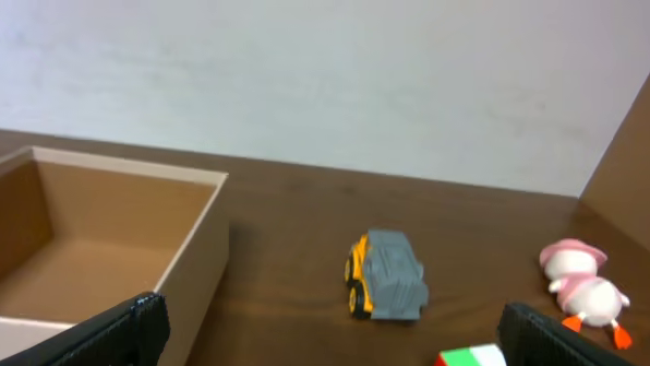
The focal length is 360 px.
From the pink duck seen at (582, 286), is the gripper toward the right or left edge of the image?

left

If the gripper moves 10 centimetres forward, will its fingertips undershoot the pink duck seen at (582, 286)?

yes

